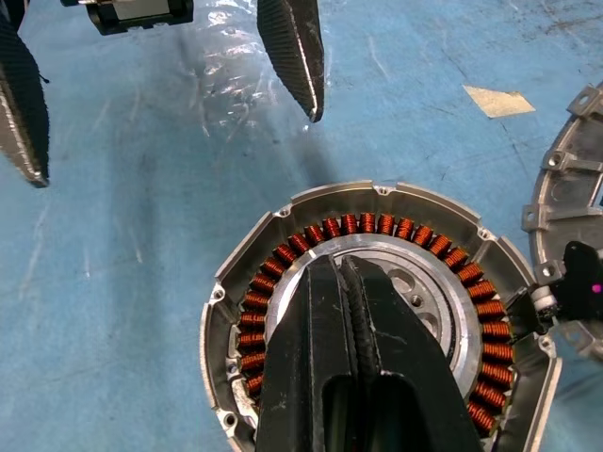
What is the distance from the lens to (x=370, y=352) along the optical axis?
0.061 meters

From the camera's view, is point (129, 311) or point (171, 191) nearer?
point (129, 311)

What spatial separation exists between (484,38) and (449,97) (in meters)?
0.062

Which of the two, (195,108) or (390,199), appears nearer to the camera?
(390,199)

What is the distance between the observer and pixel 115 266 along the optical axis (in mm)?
154

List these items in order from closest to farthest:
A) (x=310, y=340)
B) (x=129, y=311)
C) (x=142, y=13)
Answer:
(x=310, y=340), (x=142, y=13), (x=129, y=311)

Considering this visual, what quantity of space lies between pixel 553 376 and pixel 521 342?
1.3 centimetres

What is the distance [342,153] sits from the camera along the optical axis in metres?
0.178

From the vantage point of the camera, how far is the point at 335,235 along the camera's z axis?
119 mm

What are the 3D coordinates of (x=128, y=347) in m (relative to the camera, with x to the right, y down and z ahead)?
(-0.061, 0.044, 0.135)

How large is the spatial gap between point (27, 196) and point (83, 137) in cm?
4.2

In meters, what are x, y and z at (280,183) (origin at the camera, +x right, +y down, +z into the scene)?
(-0.007, -0.020, 0.171)

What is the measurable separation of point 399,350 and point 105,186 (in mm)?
164

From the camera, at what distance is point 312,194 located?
120 mm

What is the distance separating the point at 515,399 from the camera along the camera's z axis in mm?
93

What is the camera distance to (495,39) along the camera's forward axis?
0.219 m

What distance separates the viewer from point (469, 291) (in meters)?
0.105

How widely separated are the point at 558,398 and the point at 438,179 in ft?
0.301

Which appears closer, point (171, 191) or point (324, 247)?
point (324, 247)

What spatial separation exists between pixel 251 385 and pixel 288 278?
0.032 metres

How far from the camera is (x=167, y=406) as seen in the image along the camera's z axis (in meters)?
0.123

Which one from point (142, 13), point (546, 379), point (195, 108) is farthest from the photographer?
point (195, 108)

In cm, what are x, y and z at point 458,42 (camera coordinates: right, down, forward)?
(9.6, -11.0, 21.8)
